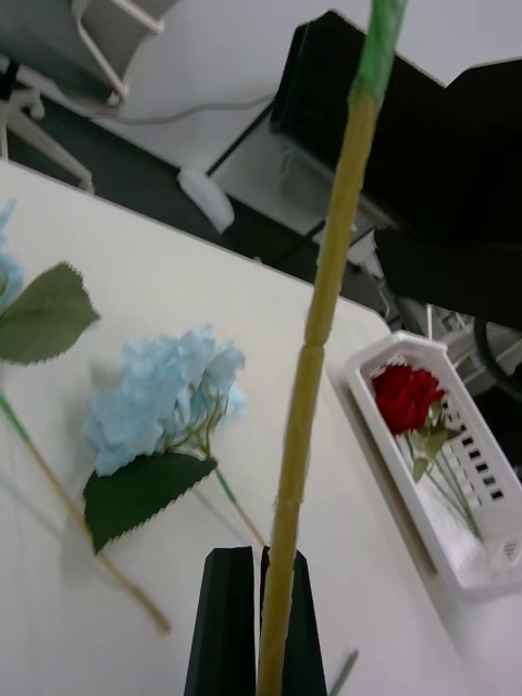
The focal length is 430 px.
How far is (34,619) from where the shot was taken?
23.5cm

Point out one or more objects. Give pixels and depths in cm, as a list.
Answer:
- red flower [404, 393]: 63.8 cm

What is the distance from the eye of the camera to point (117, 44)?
1135 mm

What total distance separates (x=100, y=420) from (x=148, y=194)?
1.836 meters

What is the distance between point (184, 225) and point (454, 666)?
6.258ft

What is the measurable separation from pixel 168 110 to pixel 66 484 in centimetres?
204.8

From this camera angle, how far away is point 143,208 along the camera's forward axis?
185.9 centimetres

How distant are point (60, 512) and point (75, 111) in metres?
2.059

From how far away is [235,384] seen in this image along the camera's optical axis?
48.1cm

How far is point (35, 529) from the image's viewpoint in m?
0.258

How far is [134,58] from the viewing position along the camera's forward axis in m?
1.180

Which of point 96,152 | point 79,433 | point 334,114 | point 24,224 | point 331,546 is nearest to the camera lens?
point 334,114

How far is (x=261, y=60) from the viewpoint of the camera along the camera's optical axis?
6.084ft

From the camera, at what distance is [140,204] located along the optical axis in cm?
185.9

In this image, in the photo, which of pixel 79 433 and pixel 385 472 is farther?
pixel 385 472

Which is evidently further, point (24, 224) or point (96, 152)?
point (96, 152)

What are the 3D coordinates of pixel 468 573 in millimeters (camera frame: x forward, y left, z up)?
(589, -292, -315)

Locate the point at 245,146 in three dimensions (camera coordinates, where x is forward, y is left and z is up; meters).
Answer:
(2.249, 0.072, 1.072)
